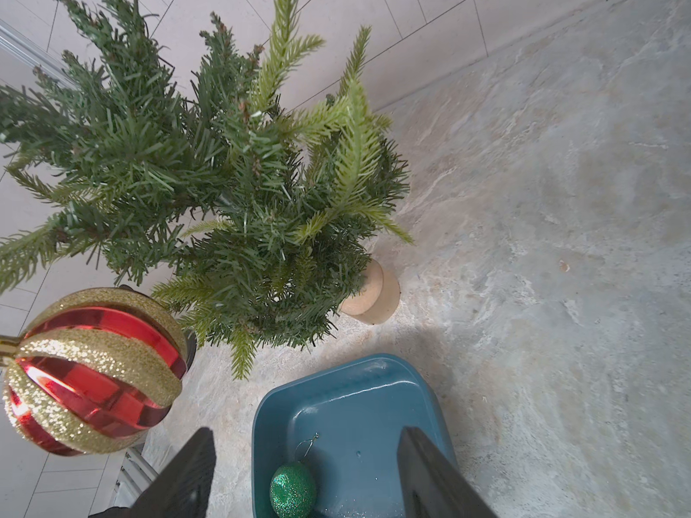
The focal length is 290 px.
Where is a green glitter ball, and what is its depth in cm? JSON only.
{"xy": [293, 493], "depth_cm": 34.9}
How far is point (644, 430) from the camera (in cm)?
22.2
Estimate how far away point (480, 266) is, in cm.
33.7
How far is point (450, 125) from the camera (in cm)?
42.7
